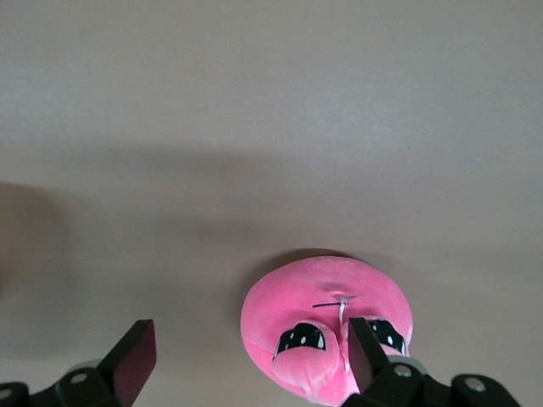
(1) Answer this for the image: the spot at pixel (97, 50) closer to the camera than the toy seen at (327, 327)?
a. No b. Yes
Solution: a.
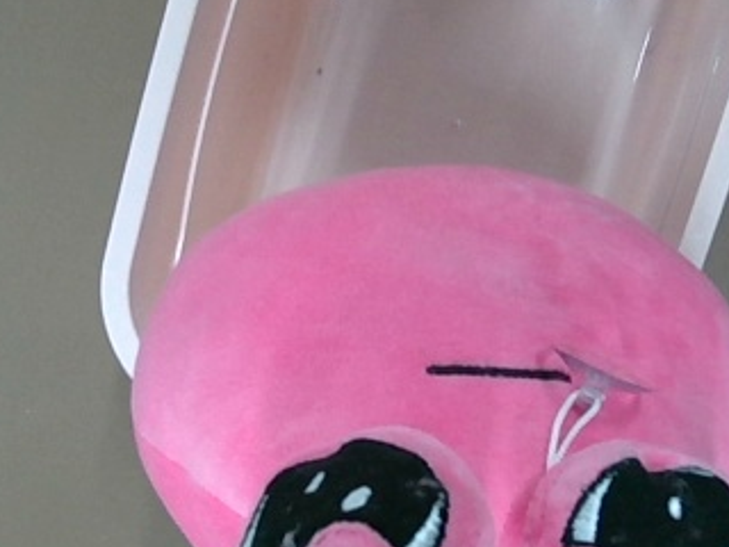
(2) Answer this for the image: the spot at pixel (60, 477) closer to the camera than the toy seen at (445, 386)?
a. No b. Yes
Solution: a.
